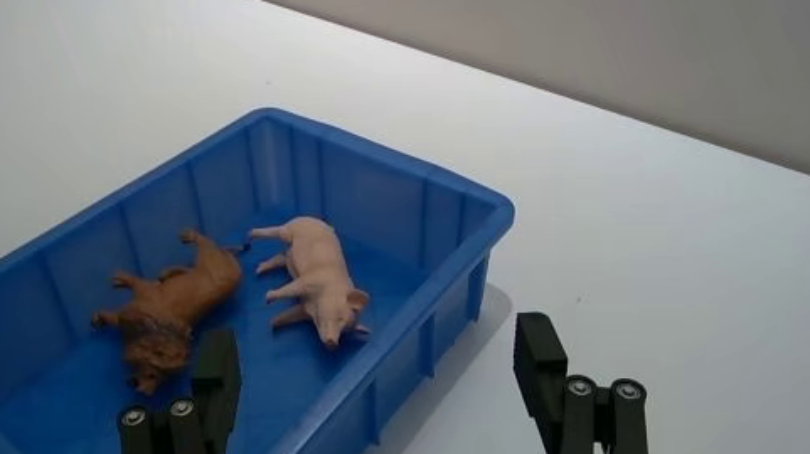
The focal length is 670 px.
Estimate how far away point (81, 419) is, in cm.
31.4
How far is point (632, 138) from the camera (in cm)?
51.2
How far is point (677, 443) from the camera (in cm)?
30.3
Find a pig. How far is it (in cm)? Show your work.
Pixel: (324, 288)
Edges: (267, 296), (348, 273)
Apparent size = √((348 - 267)² + (296 - 273)²) = 84 px
Actual size ≈ 4.4 cm
Distance = focal length × actual size / apparent size = 670 × 4.4 / 84 = 35.1 cm
